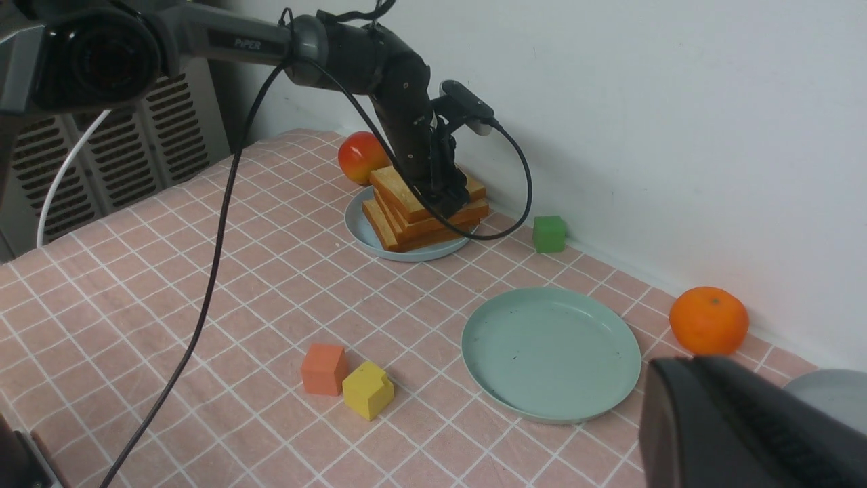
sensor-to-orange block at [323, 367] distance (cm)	60.9
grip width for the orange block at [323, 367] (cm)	4.7
